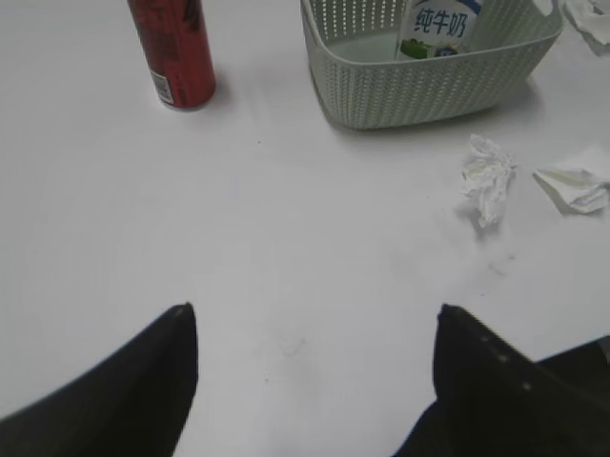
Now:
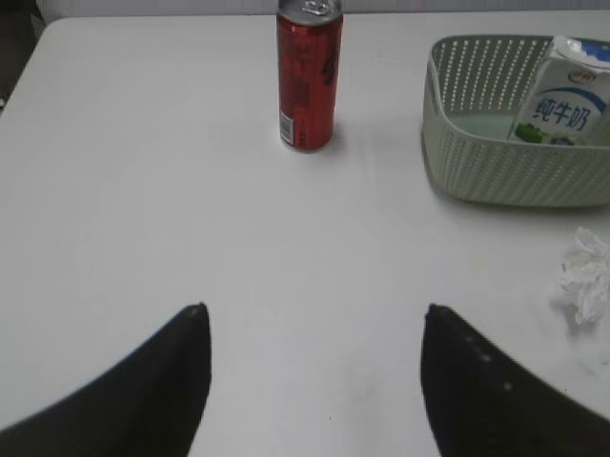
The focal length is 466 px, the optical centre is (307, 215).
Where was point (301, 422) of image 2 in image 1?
[240, 389]
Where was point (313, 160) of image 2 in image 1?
[200, 117]
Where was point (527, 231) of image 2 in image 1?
[426, 148]
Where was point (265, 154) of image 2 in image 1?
[147, 120]
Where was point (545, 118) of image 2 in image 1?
[426, 30]
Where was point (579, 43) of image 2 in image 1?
out of view
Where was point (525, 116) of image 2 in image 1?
[407, 31]
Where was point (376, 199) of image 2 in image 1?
[275, 146]
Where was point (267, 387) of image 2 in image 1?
hidden
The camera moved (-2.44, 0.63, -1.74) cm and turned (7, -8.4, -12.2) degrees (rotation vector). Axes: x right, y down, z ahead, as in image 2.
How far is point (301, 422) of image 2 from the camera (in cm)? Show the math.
In image 1: (240, 389)
Lens distortion: small
Corrected for the turn = (240, 389) rotated by (-7, 8.4, 12.2) degrees = (264, 442)
Parallax in x = 264 - 301 = -37 px
Pixels from centre = 264 - 307 = -43 px
Depth = (focal length × move right - pixels from centre × move ahead) / parallax = (466 × (-2.44) - (-43) × (-1.74)) / (-37) = (-1137.04 - 74.82) / (-37) = -1211.86 / (-37) = 32.8 cm
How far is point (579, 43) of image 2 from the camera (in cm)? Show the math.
In image 1: out of view, so can't triangulate
Depth by eye ≈ 42.3 cm
